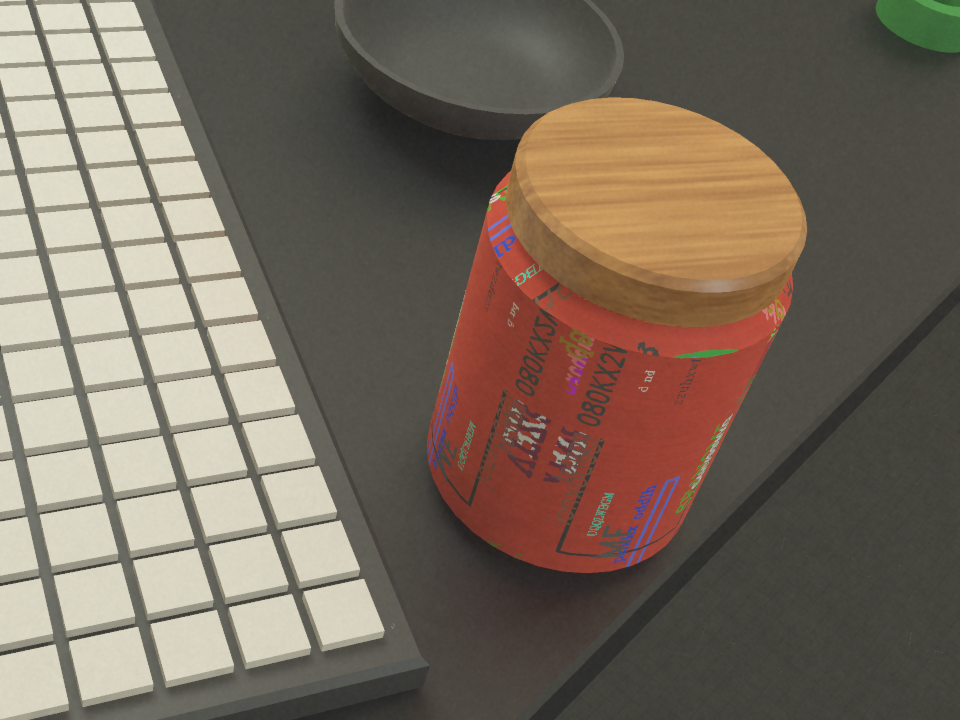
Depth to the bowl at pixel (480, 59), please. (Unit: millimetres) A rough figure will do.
Roughly 552 mm.
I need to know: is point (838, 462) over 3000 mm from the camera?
No.
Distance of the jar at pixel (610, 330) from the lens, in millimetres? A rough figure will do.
I'd say 317 mm.
